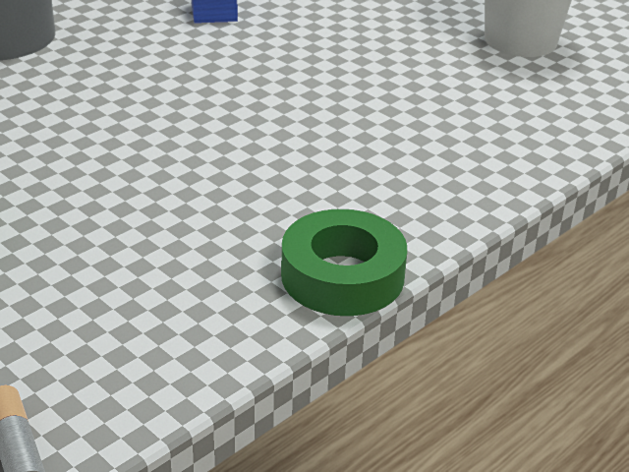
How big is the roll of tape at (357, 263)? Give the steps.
Physical size ≈ 5.8 cm
Endpoints: (281, 256), (404, 268)
Apparent size = sqrt((404 - 281)^2 + (268 - 256)^2) = 124 px
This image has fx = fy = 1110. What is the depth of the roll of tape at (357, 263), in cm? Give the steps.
Depth = focal length * physical size / apparent size = 1110 * 5.8 / 124 = 51.9 cm
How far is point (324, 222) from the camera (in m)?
0.540
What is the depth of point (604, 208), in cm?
208.4
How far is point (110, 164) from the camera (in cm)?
61.1
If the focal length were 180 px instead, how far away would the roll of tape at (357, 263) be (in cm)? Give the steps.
Depth = focal length * physical size / apparent size = 180 * 5.8 / 124 = 8.4 cm
